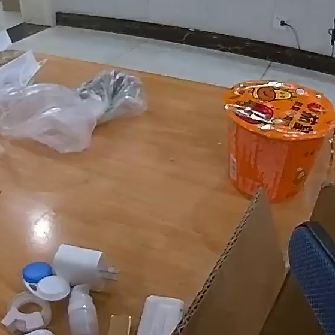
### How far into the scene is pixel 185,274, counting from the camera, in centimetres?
About 36.5cm

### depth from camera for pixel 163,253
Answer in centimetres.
About 38.6cm

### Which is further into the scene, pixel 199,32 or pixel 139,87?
Pixel 199,32

